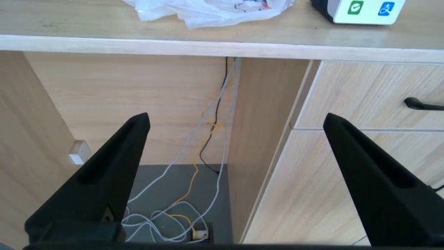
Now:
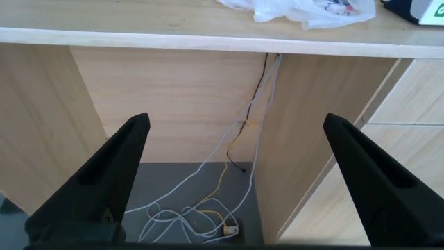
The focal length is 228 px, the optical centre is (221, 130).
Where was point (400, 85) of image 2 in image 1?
[315, 88]
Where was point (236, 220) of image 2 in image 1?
[206, 224]
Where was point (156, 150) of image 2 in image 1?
hidden
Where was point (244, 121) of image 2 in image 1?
[213, 122]
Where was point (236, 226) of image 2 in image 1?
[205, 231]
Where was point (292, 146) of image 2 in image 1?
[249, 150]
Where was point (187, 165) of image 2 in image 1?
[160, 168]
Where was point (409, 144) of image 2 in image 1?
hidden
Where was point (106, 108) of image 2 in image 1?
[69, 110]
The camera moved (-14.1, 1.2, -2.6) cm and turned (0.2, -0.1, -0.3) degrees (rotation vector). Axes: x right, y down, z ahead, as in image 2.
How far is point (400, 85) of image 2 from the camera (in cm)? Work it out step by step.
Match in image 1: (315, 88)
Lens distortion: small
Corrected for the turn = (315, 88) rotated by (-0.2, 0.1, 0.3) degrees = (316, 89)
Shift in x = 316 - 400 = -84 px
Pixels from centre = 316 - 221 = 95 px
Depth = (focal length * move right - pixels from centre * move ahead) / shift = (228 * (-14.1) - 95 * (-2.6)) / (-84) = (-3214.8 - (-247)) / (-84) = -2967.8 / (-84) = 35.3 cm
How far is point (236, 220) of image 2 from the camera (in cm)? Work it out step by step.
Match in image 1: (206, 224)
Lens distortion: small
Corrected for the turn = (206, 224) rotated by (-0.2, 0.1, 0.3) degrees = (206, 225)
Shift in x = 206 - 236 = -30 px
Pixels from centre = 206 - 221 = -15 px
Depth = (focal length * move right - pixels from centre * move ahead) / shift = (228 * (-14.1) - (-15) * (-2.6)) / (-30) = (-3214.8 - 39) / (-30) = -3253.8 / (-30) = 108.5 cm
